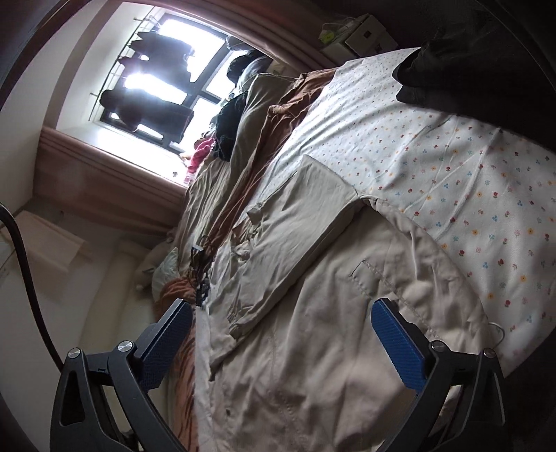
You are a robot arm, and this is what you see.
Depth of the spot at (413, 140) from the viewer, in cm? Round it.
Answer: approx. 27 cm
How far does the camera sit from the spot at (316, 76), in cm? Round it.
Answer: approx. 68 cm
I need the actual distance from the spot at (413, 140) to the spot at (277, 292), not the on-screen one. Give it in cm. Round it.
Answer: approx. 37 cm
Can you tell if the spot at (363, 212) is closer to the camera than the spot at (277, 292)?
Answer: yes
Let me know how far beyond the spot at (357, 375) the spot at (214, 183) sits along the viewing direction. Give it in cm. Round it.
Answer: approx. 112 cm
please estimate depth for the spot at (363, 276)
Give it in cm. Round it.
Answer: approx. 28 cm
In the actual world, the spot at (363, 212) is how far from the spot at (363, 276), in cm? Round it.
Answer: approx. 11 cm
